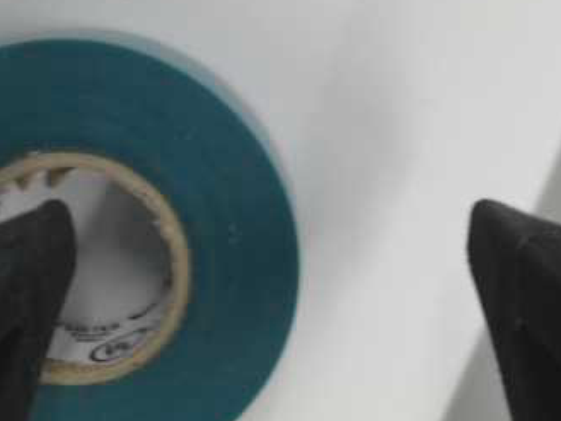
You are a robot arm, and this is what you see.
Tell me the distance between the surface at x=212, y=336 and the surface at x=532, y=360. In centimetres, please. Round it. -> 5
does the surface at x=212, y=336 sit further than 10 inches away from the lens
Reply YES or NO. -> NO
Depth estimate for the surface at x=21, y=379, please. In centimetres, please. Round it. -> 14
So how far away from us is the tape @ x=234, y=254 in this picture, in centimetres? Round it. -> 17
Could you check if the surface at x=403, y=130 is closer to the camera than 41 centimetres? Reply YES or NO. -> YES
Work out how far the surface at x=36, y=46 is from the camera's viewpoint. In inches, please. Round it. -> 6
